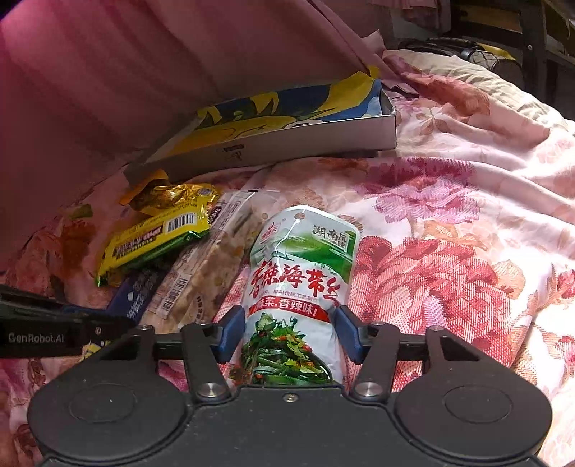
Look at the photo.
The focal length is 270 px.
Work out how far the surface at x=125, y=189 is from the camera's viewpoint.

Around 13.4 inches

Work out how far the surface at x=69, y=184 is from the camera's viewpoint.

Around 16.1 inches

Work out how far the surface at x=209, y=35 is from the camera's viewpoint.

Around 14.4 inches

